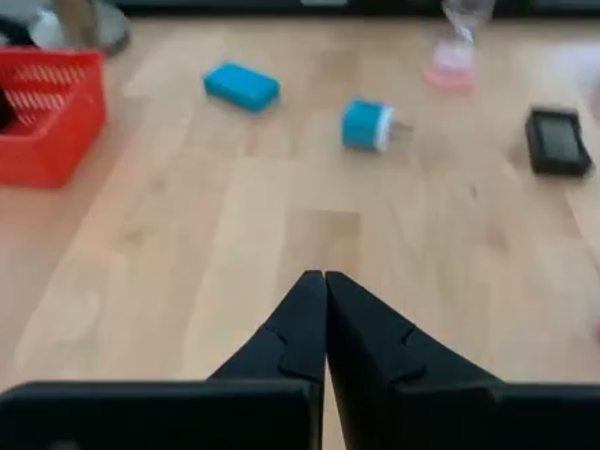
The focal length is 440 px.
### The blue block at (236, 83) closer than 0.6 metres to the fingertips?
Yes.

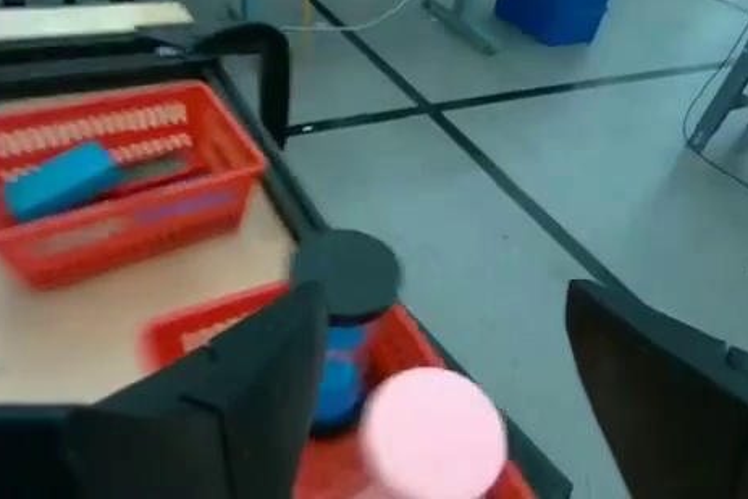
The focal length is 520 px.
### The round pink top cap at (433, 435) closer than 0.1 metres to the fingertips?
Yes.

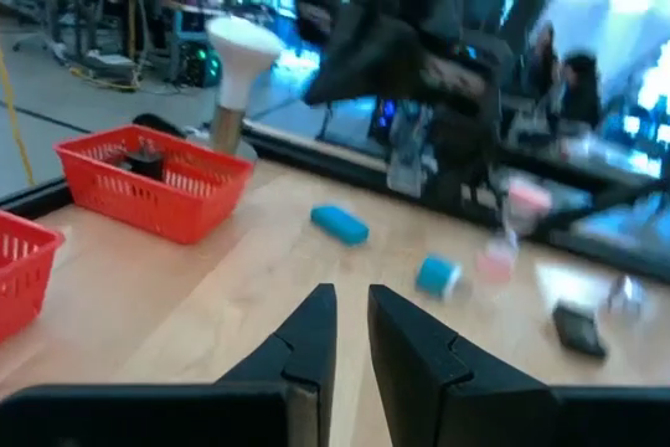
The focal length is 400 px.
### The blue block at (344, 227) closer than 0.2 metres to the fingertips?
No.

